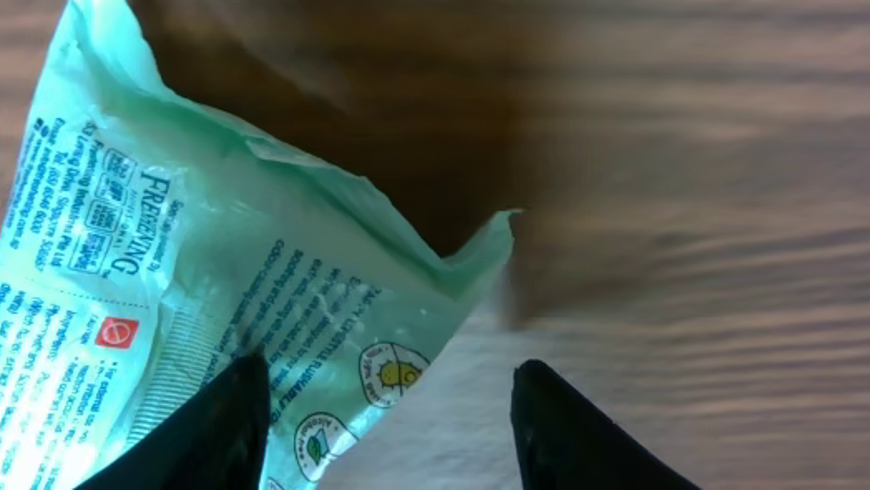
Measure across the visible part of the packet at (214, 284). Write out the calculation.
True size ≈ 7.1 cm
Endpoints: (6, 220), (437, 354)
Apparent size = √((437 − 6)² + (354 − 220)²) = 451 px
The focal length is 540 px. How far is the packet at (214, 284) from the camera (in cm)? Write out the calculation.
Distance from the camera = focal length × true size ÷ apparent size = 540 × 7.1 ÷ 451 = 8.5 cm
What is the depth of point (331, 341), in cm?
8.7
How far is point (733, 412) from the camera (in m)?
0.110
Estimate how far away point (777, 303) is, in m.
0.102
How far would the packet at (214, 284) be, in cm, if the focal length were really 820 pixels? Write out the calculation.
Distance from the camera = focal length × true size ÷ apparent size = 820 × 7.1 ÷ 451 = 12.9 cm
